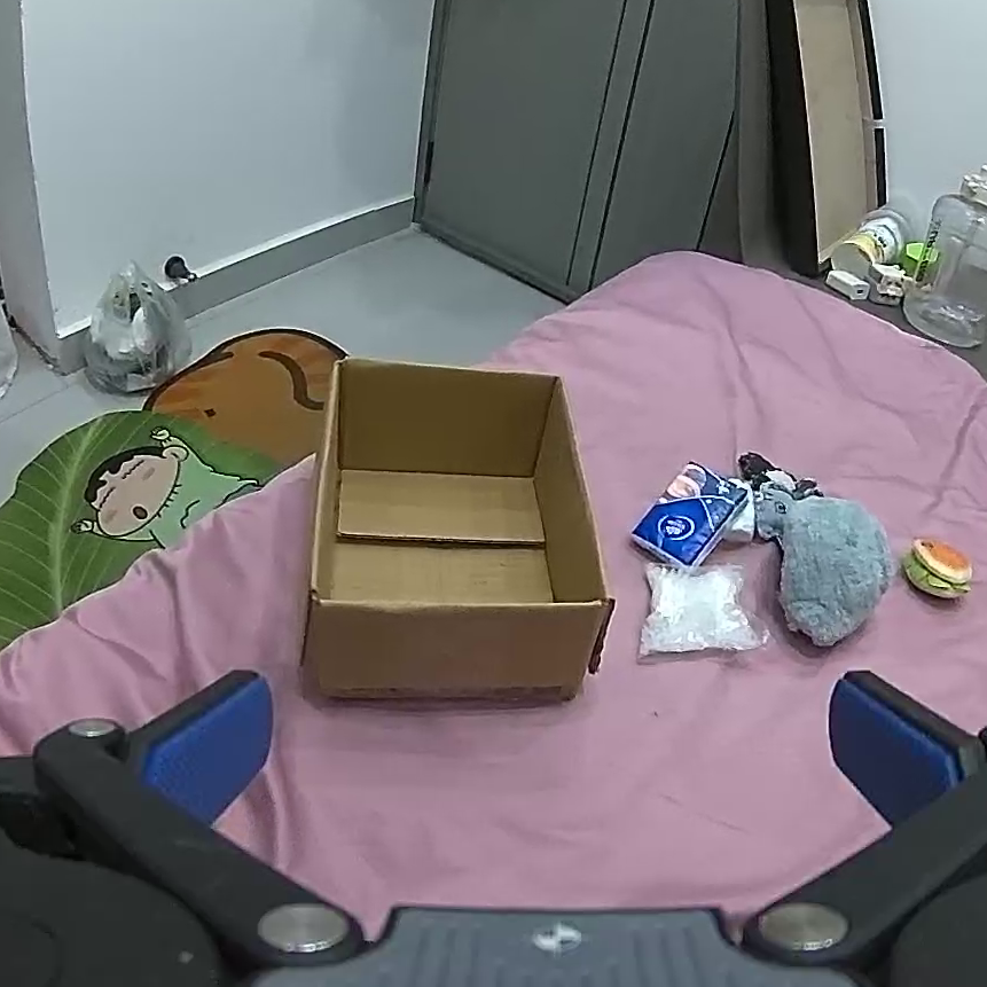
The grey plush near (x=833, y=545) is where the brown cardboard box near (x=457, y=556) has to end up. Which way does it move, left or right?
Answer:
Right
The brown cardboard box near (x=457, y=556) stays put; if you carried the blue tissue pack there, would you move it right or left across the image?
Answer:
Left
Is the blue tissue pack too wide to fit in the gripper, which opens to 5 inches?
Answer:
No
